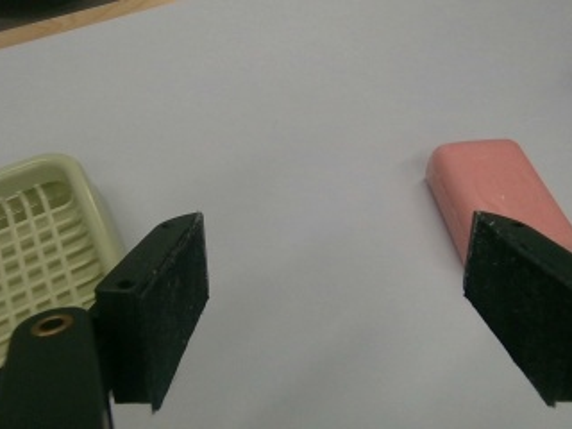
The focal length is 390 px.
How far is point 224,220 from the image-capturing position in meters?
0.222

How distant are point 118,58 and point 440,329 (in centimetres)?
30.4

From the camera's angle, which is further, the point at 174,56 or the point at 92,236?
the point at 174,56

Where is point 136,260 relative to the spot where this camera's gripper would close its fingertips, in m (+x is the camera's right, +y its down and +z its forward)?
(-0.042, 0.001, -0.036)

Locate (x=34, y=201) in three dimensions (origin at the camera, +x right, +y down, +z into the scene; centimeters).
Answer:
(-13.5, -0.7, 21.1)

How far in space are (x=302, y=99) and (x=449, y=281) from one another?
0.538 feet

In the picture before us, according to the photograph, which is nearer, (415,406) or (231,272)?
(415,406)

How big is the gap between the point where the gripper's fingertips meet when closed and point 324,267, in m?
0.094

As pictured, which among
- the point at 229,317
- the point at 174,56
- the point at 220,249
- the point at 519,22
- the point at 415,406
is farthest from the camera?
the point at 519,22

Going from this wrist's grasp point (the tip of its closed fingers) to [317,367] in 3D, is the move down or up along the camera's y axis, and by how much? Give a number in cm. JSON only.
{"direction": "down", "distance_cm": 6.2}

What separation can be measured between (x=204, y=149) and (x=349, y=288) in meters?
0.131

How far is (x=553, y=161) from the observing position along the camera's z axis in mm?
250

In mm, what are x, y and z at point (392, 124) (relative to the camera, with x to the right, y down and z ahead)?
(75, -63, 269)

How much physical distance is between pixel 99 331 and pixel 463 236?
0.181 meters

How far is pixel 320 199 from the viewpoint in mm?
231

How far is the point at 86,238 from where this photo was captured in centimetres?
19.5

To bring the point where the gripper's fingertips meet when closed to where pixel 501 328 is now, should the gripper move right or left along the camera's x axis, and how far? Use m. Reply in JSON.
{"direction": "right", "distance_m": 0.036}

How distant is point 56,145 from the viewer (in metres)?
0.257

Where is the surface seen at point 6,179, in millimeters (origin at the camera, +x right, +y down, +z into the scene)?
(-143, -18, 201)

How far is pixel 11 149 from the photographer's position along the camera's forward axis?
10.02 inches

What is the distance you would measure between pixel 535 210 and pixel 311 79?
0.594ft

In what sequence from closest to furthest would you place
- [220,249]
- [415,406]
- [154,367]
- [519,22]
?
[154,367]
[415,406]
[220,249]
[519,22]

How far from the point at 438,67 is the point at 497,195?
15.7 centimetres

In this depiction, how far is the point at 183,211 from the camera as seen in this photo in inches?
8.90

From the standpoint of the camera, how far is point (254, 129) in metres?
0.265

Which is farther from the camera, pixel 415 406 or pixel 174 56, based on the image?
pixel 174 56

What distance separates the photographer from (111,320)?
0.220 ft
